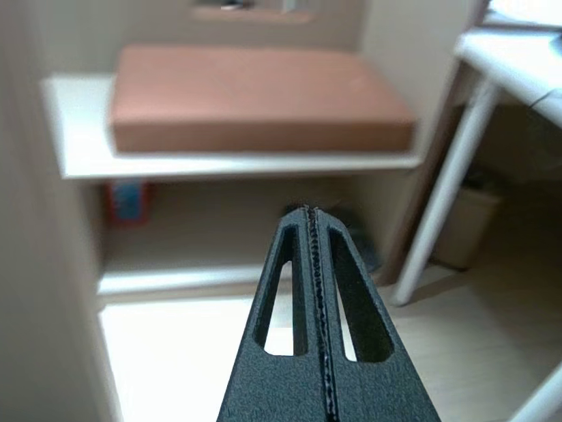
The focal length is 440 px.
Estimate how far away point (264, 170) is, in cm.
98.1
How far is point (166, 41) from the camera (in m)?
1.253
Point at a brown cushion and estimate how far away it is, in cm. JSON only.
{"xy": [205, 97], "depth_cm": 99.3}
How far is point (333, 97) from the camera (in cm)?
107.7
